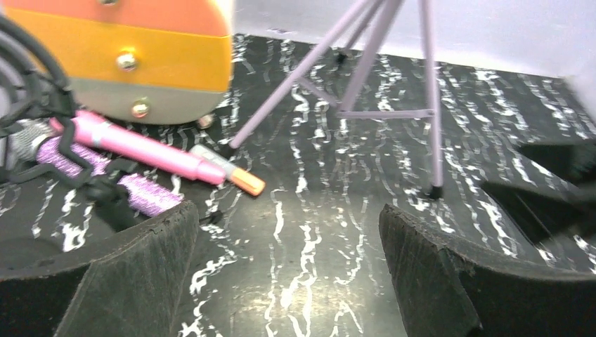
Q: In this photo, which way must the pink microphone at pixel (98, 133) travel vertically to reach the purple mic at pixel (152, 199): up or down?
A: down
Q: Which direction, right or left, takes the gripper farther from the pink microphone at pixel (98, 133)?
A: right
Q: Is moving left what the purple mic at pixel (152, 199) must do to come in line with the stationary gripper? (Y/N)
A: N
